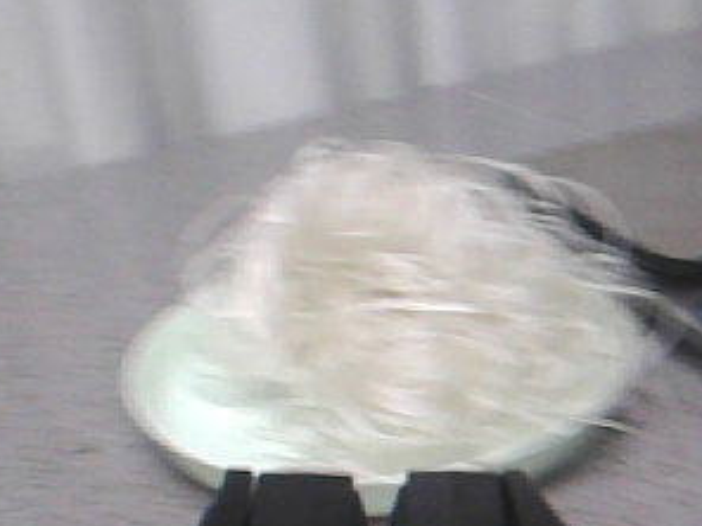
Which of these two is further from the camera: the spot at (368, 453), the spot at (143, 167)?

the spot at (143, 167)

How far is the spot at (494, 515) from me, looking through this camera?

approximately 10.6 centimeters

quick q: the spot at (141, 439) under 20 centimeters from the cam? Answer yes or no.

no

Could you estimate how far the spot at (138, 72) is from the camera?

approximately 77.1 centimeters

